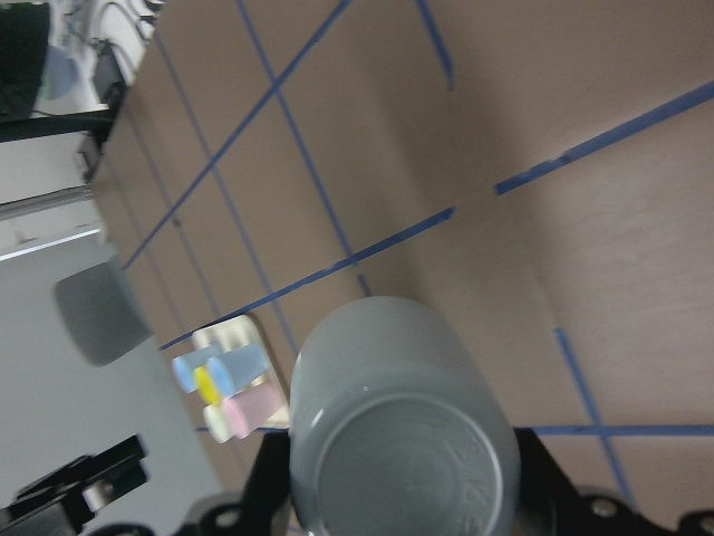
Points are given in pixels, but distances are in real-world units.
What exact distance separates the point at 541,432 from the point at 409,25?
1.367 feet

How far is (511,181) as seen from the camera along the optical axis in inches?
17.86

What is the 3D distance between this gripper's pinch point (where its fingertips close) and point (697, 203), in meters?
0.310

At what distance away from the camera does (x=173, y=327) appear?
1269 millimetres

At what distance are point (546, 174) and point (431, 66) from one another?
146mm

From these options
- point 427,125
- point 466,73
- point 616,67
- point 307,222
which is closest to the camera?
point 616,67

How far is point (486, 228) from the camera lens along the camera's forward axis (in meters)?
0.490

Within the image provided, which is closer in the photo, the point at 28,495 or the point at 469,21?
the point at 28,495

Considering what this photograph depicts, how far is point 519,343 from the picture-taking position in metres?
0.508

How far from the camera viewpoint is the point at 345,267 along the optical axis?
674 millimetres

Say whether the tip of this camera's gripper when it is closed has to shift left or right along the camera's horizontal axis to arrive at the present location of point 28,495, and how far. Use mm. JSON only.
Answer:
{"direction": "left", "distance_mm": 252}

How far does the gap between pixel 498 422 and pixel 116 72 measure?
1339 millimetres

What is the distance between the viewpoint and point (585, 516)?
0.107m

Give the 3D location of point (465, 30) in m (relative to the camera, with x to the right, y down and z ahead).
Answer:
(0.090, -0.200, 0.437)

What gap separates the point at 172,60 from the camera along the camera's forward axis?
2.706ft

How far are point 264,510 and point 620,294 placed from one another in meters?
0.380

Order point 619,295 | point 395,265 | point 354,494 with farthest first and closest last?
point 395,265
point 619,295
point 354,494

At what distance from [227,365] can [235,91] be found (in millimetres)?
447

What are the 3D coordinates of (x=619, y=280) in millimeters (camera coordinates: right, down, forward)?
(207, 10, 413)

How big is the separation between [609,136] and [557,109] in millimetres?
46

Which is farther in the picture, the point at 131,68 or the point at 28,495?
the point at 131,68

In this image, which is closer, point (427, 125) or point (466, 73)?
point (466, 73)

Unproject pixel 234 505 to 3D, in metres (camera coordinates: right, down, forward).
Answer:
(-0.027, 0.052, 0.113)

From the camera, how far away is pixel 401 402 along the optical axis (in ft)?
0.410

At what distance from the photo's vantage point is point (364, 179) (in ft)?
1.944

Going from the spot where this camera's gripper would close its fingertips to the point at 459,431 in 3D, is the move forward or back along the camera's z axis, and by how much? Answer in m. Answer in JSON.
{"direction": "back", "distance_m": 0.033}

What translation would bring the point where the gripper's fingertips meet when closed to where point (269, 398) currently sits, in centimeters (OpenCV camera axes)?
(-17.2, 17.3, 76.3)
